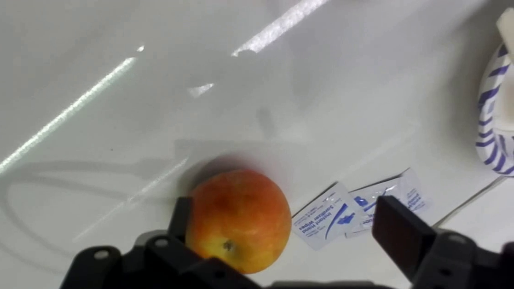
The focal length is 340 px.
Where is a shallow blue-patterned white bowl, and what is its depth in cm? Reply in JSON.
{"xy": [494, 144], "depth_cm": 24.1}
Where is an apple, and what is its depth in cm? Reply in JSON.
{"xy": [239, 227], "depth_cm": 21.0}
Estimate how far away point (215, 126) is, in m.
0.239
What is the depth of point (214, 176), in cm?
23.6
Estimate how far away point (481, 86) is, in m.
0.230
